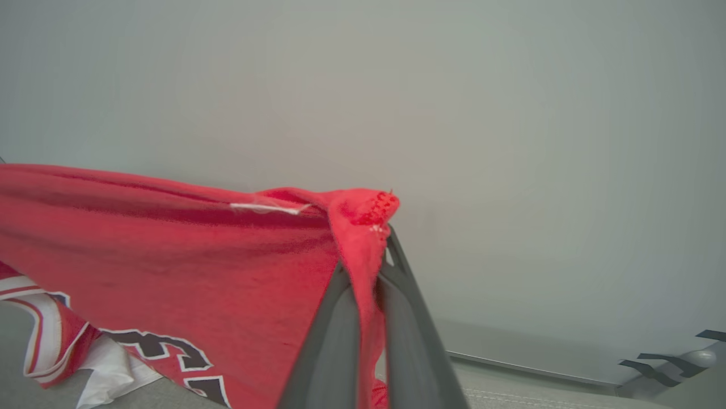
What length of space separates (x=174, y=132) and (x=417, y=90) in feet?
0.855

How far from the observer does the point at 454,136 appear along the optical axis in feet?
0.823

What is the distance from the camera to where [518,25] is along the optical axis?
0.215 metres

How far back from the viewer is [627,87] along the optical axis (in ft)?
0.673

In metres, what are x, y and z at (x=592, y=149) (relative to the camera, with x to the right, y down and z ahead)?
(0.199, -0.046, 0.236)

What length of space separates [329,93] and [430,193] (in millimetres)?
142

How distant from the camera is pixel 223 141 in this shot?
297 millimetres

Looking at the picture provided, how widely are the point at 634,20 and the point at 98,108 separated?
0.511 metres

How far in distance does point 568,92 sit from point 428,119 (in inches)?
4.22

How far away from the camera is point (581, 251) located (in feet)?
1.015

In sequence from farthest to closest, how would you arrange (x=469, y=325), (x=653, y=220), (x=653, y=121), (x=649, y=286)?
(x=469, y=325), (x=649, y=286), (x=653, y=220), (x=653, y=121)

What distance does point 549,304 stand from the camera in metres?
0.377

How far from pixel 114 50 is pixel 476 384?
1.587 feet

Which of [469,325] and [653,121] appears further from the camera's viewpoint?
[469,325]

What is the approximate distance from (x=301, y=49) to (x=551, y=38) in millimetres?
199

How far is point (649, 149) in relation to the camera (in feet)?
0.741

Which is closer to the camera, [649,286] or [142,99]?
[142,99]

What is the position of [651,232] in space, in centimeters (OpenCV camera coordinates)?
(30.0, 3.0, 27.7)

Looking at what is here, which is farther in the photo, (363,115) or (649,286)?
(649,286)

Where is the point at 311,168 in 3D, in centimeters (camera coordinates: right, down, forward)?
(-5.5, -3.7, 30.0)

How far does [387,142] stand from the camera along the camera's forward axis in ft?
0.872

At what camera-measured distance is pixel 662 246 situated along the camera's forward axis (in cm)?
28.7

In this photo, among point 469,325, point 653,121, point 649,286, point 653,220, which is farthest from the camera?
point 469,325
